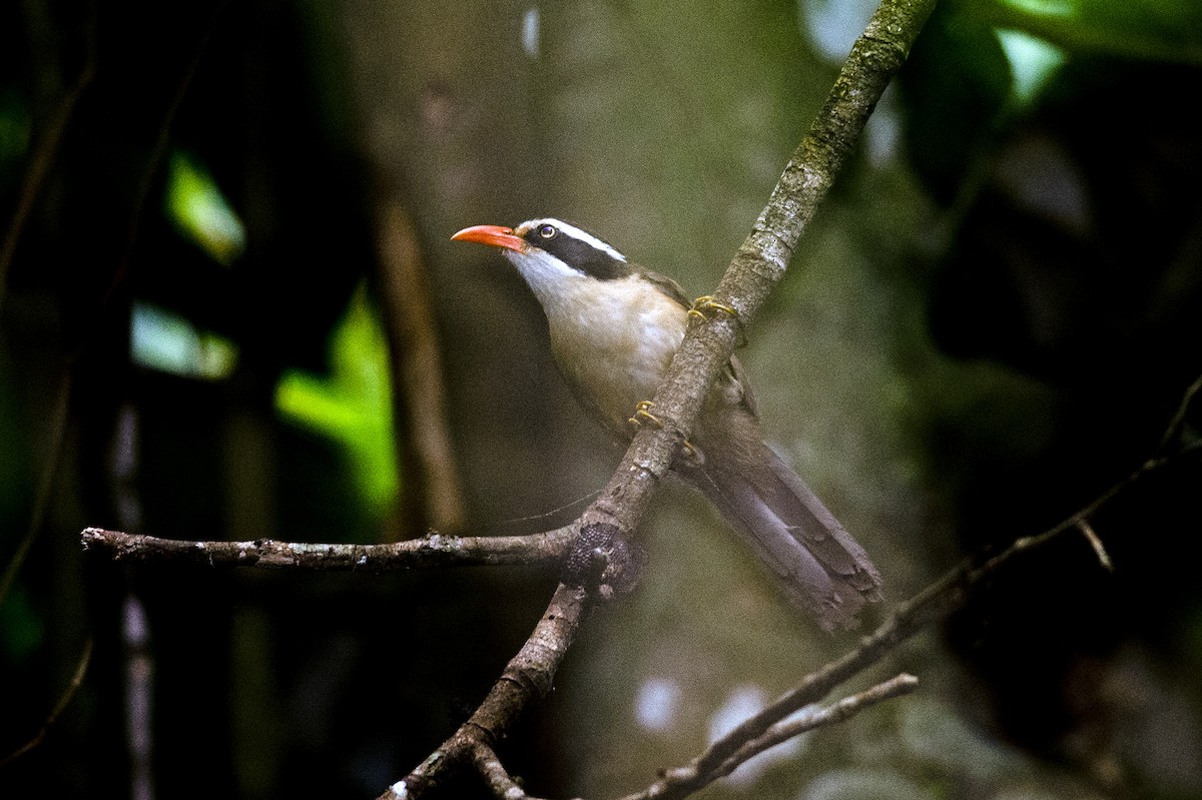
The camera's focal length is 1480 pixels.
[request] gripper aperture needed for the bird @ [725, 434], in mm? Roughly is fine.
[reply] 50 millimeters.
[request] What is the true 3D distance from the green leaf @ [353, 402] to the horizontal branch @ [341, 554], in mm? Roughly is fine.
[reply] 201 millimeters.
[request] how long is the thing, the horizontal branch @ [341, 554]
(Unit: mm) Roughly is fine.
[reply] 140 millimeters.
